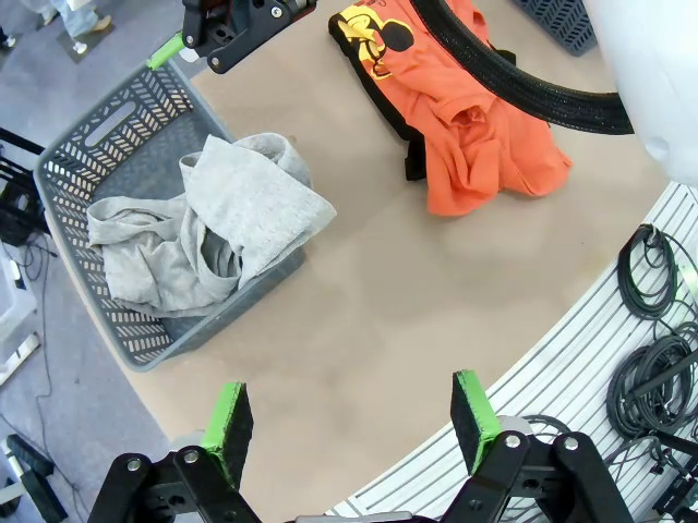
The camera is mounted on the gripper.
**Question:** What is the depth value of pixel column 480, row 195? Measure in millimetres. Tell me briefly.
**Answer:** About 452 millimeters.

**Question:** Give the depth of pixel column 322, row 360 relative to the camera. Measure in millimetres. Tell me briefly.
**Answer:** Estimated at 461 millimeters.

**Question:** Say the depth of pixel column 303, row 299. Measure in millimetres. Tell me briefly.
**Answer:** The camera is 471 millimeters from pixel column 303, row 299.

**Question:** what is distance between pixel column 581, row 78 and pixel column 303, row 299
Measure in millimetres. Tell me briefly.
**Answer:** They're about 561 millimeters apart.

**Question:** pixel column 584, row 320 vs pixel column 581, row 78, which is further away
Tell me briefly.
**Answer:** Pixel column 584, row 320, it's more distant.

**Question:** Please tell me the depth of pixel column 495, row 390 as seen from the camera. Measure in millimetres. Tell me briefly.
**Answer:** That's 589 millimeters.

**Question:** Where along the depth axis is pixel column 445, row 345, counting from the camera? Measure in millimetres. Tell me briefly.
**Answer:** That's 464 millimeters.

